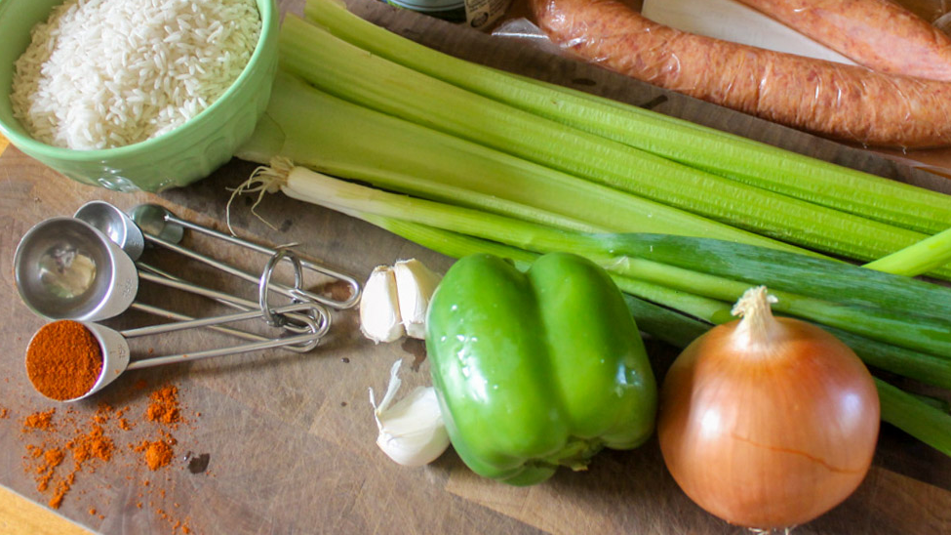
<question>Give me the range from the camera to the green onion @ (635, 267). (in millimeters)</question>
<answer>448 millimeters</answer>
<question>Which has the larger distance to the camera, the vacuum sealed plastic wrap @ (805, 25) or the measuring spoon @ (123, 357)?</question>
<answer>the vacuum sealed plastic wrap</answer>
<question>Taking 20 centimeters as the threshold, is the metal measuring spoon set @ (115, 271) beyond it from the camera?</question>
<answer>yes</answer>
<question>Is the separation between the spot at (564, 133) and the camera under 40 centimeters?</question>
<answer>no</answer>
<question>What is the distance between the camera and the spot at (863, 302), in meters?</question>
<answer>0.430 meters</answer>
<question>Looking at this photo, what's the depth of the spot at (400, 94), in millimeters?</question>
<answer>507 millimeters</answer>
